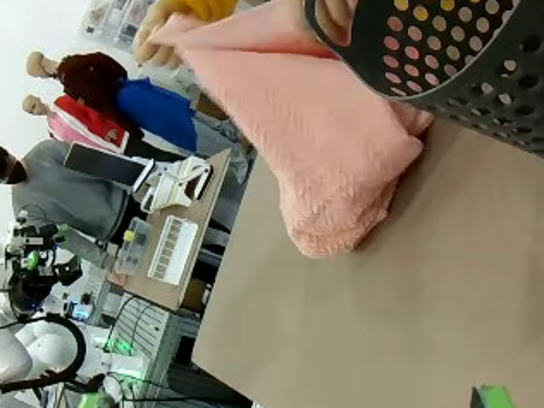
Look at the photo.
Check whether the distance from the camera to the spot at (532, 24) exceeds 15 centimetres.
yes
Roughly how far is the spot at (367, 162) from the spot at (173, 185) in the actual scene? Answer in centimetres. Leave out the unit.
217.4
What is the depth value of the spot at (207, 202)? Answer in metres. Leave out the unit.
2.382
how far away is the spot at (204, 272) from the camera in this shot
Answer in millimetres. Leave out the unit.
2491
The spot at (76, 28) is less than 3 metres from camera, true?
no
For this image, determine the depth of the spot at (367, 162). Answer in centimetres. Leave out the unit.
73.7
